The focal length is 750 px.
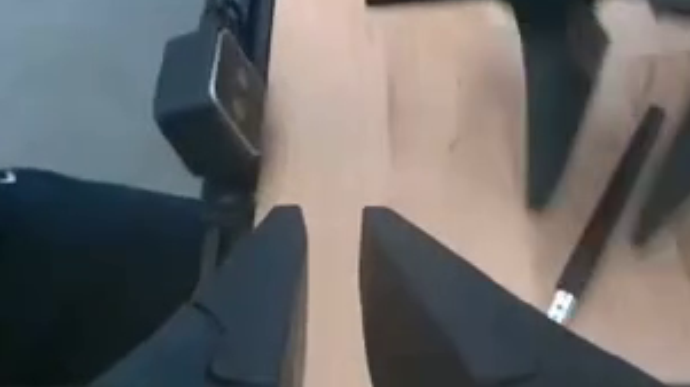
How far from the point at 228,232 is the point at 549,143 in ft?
0.423

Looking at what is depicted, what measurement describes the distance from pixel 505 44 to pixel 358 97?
66 millimetres

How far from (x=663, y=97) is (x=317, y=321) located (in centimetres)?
15.3

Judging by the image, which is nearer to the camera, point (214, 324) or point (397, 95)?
point (214, 324)

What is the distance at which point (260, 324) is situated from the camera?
7.0 centimetres

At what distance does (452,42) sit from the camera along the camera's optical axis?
0.331 m

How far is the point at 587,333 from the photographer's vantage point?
9.72 inches

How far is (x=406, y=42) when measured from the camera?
0.339m

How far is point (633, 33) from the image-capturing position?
1.012 ft

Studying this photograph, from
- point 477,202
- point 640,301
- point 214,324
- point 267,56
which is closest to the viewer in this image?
point 214,324

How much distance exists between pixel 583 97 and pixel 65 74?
1693 millimetres

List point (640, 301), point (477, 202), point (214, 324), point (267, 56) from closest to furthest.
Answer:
point (214, 324) < point (640, 301) < point (477, 202) < point (267, 56)

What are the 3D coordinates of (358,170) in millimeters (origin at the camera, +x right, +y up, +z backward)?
(5, 10, -306)

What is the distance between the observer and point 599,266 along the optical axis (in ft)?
0.848

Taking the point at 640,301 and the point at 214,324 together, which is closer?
the point at 214,324

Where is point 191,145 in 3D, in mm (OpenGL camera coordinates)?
(-61, 19, -290)

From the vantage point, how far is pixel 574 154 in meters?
0.284

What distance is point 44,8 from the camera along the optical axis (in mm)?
1947

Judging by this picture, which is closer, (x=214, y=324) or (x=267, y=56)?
(x=214, y=324)

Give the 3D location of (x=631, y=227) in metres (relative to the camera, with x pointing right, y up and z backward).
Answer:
(0.095, -0.011, -0.262)

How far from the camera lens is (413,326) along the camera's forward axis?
8.4 cm

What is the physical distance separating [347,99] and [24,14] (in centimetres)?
191.9

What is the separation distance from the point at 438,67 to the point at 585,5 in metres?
0.081
